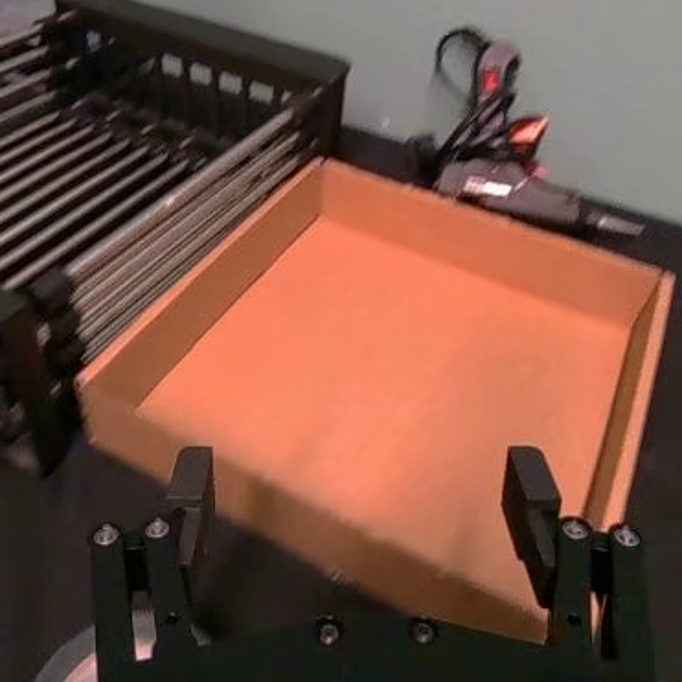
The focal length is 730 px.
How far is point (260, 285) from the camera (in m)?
0.389
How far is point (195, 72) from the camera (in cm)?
58.4
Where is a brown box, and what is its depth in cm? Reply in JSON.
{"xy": [381, 333], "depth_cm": 36.5}
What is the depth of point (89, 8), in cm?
46.6
